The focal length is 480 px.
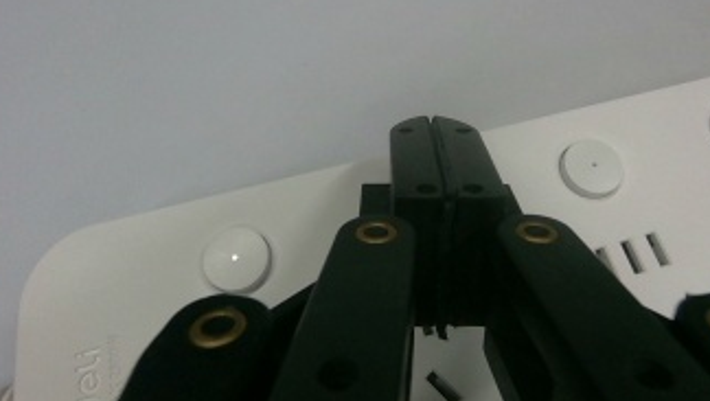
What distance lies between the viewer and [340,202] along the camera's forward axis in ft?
0.35

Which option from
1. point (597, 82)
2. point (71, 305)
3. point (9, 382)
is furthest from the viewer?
point (597, 82)

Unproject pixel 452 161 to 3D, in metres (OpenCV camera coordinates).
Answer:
(0.018, -0.007, 0.084)

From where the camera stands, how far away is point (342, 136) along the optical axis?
14.9 cm

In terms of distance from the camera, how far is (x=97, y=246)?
108mm

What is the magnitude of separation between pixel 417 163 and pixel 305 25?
0.10 meters

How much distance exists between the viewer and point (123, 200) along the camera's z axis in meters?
0.14

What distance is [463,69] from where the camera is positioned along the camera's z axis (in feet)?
0.51

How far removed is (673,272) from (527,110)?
0.07 meters

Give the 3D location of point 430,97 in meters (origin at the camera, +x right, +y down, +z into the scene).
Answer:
(0.025, -0.034, 0.152)

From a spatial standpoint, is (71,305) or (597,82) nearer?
(71,305)

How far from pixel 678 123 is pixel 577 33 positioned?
2.46 inches

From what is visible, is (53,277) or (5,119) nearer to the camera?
(53,277)

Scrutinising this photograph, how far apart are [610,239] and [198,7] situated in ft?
0.51

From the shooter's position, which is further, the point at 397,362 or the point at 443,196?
the point at 443,196

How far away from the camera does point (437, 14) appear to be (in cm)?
16.5

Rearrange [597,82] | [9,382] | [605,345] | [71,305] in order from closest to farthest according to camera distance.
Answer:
[605,345] < [71,305] < [9,382] < [597,82]

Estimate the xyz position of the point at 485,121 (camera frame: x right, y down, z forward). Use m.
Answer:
(0.042, -0.025, 0.147)

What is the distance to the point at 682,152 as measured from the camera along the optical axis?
108 mm

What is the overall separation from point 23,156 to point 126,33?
5.3 cm

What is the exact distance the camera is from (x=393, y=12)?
6.57 inches

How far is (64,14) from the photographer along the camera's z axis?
176 mm

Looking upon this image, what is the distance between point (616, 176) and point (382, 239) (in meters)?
0.07
